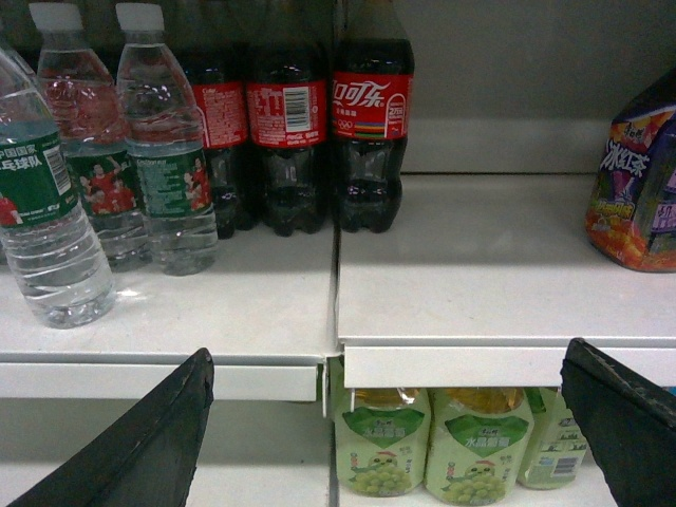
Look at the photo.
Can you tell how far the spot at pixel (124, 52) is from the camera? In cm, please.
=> The depth is 32.3 centimetres.
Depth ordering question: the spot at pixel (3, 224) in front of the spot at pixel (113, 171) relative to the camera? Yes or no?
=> yes
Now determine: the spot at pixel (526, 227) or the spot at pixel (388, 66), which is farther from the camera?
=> The spot at pixel (526, 227) is more distant.
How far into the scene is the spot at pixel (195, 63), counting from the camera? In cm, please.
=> Its depth is about 37.4 centimetres.
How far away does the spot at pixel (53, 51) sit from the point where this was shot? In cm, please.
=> Close to 31.9 centimetres.
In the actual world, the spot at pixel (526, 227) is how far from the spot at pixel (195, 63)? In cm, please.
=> About 38.0 centimetres apart.
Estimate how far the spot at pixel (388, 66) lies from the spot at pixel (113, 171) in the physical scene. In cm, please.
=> Best guess: 25.7 centimetres.
